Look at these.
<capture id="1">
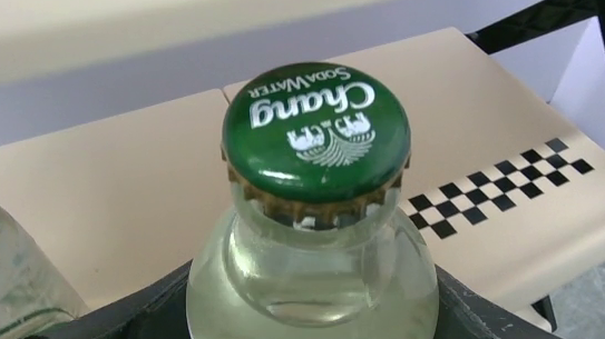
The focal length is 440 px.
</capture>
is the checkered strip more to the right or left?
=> Right.
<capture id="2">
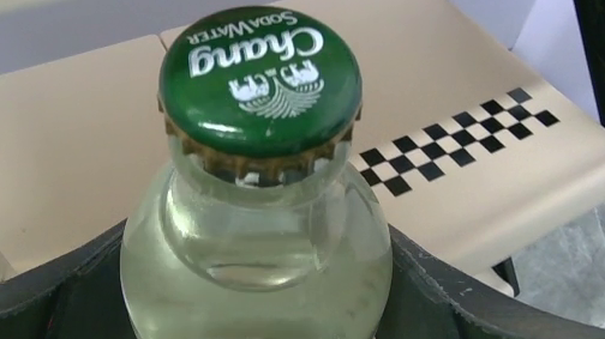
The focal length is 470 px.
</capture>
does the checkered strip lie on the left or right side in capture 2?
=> Right.
